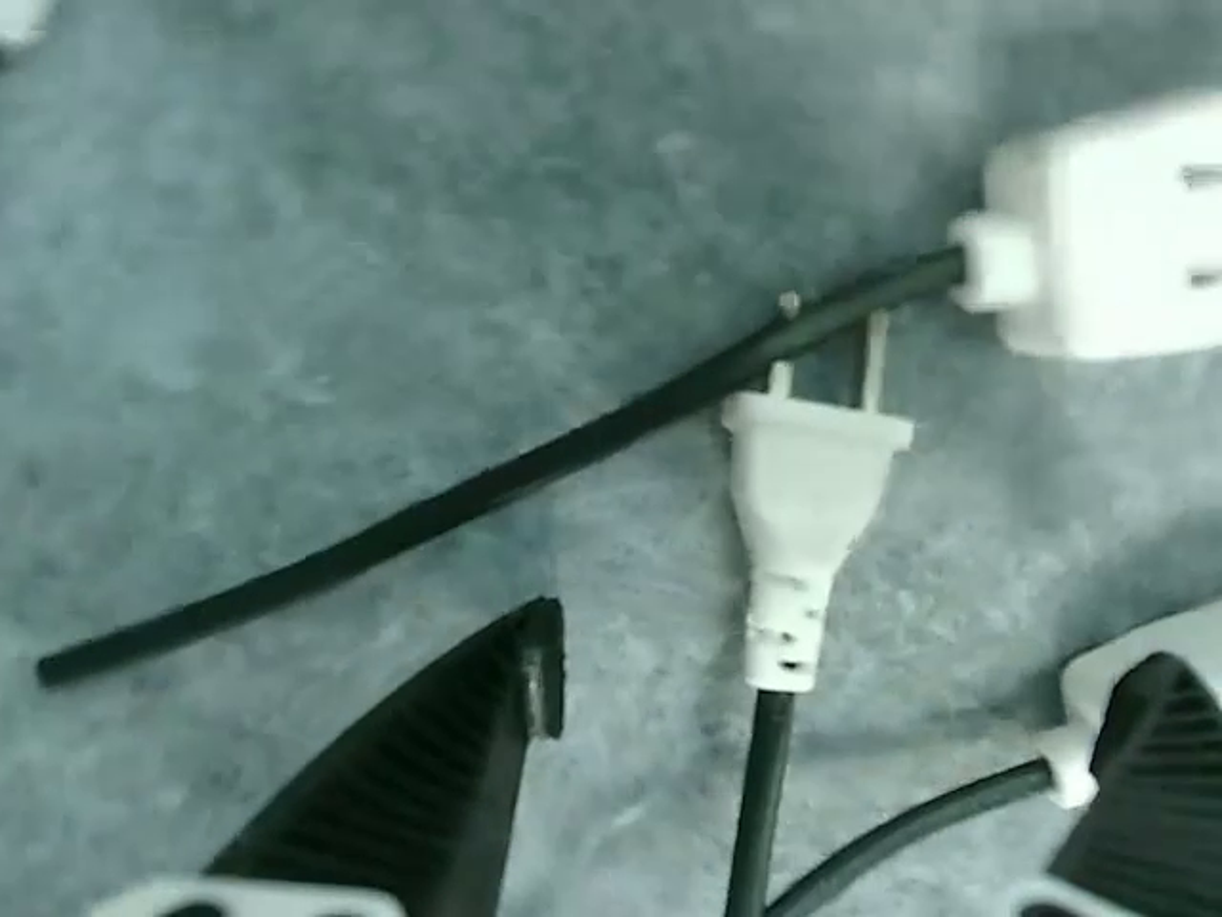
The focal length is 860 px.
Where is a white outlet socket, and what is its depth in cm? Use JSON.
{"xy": [1117, 230], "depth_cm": 10.3}
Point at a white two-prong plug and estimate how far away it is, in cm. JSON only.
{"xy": [810, 493], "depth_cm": 11.6}
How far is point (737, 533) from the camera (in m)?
0.13
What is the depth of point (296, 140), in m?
0.11
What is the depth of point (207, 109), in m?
0.11
